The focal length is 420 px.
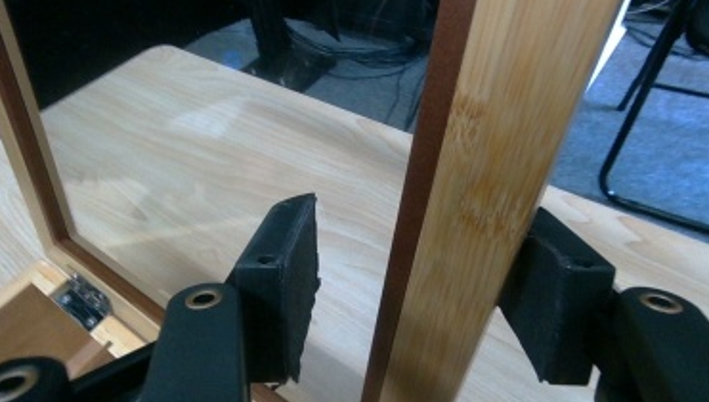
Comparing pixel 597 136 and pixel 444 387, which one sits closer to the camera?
pixel 444 387

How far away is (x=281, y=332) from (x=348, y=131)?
32.9 centimetres

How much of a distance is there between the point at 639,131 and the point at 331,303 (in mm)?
1274

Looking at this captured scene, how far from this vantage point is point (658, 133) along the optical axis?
3.875 ft

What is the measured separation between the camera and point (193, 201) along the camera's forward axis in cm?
35.1

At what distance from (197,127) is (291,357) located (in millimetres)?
382

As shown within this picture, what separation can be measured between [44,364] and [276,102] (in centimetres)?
39.6

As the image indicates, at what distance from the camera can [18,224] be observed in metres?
0.352

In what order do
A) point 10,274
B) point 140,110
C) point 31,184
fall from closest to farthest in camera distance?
point 31,184 → point 10,274 → point 140,110

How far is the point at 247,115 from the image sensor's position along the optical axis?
42.2 cm

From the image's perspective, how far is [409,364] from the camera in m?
0.088

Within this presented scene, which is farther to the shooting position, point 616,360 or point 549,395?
point 549,395

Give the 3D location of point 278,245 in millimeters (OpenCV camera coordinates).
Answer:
(-15, 9, 82)

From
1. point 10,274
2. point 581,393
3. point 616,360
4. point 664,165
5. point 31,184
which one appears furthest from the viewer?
point 664,165

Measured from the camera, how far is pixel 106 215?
0.351 m

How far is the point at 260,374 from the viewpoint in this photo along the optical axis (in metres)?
0.079

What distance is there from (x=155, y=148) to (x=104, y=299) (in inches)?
9.04

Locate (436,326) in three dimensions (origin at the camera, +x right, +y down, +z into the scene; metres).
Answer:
(0.016, 0.025, 0.082)

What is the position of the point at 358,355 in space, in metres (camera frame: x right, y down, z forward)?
(0.003, 0.095, 0.254)

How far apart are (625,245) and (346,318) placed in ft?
0.659

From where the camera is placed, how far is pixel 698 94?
106.2 centimetres

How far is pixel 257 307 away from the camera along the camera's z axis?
0.076 m

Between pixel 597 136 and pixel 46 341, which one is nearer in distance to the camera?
pixel 46 341
